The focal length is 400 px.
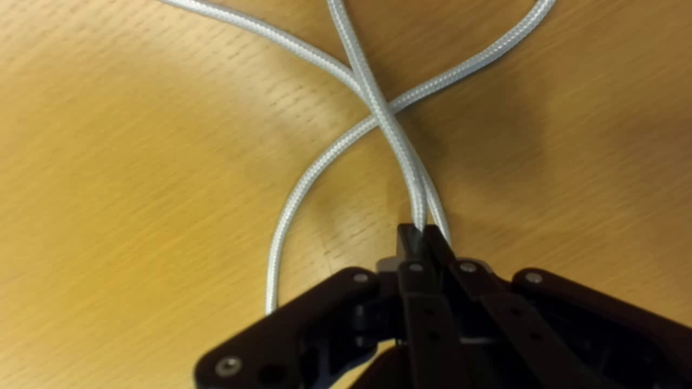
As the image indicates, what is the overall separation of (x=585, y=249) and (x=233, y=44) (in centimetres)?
20.7

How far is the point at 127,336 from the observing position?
228mm

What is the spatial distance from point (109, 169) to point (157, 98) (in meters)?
0.045

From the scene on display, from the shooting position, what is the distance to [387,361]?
0.090m

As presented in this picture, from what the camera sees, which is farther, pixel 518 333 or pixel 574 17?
pixel 574 17

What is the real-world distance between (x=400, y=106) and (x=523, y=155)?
6.8 centimetres

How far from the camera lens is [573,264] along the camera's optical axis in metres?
0.216

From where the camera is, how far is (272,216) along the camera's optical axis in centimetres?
20.6

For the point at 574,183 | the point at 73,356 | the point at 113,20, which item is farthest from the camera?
the point at 73,356

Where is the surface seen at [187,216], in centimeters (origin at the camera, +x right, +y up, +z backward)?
(-8.3, -1.1, -20.6)

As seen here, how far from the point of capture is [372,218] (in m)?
0.205

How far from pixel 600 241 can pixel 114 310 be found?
0.882ft

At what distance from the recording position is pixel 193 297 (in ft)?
0.722

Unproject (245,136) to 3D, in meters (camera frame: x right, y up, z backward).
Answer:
(-0.050, 0.029, -0.193)

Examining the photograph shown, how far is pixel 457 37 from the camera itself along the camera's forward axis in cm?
17.9

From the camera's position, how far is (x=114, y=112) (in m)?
0.189

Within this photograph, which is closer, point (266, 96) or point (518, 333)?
point (518, 333)

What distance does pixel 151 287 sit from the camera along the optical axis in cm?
21.8

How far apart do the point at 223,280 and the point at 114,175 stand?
3.02 inches

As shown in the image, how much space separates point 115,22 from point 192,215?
3.71 inches

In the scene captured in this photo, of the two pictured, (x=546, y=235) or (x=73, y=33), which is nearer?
(x=73, y=33)

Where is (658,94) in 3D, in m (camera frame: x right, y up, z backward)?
(0.147, 0.048, -0.188)

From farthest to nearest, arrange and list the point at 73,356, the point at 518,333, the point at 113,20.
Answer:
the point at 73,356 > the point at 113,20 > the point at 518,333
